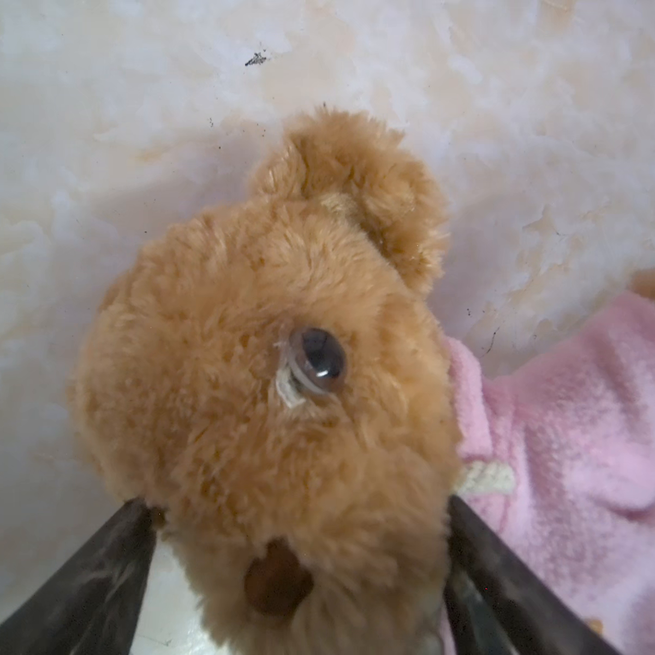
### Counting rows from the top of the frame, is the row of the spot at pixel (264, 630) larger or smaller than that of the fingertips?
The row number is larger for the spot at pixel (264, 630).

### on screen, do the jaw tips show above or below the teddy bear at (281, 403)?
The jaw tips appear below the teddy bear at (281, 403) in the image.

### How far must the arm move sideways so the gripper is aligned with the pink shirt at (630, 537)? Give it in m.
I'd say 0.090 m to the right.

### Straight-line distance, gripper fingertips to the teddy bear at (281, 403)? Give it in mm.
Close to 37 mm.

